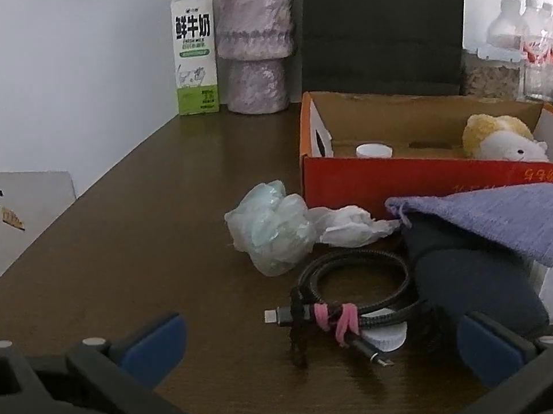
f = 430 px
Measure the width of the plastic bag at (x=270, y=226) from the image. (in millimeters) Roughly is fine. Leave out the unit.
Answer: 59
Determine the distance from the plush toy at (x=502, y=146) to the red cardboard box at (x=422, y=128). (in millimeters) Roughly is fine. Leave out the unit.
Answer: 130
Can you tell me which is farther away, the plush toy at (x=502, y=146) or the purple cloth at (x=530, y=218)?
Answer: plush toy
